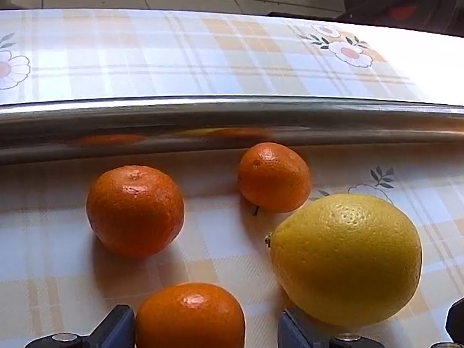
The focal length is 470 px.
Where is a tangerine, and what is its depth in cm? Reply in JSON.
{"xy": [135, 208], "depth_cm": 17.3}
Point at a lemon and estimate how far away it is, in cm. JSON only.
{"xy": [345, 256], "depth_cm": 16.4}
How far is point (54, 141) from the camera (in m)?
0.198
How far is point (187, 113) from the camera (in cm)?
21.7
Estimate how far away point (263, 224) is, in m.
0.220
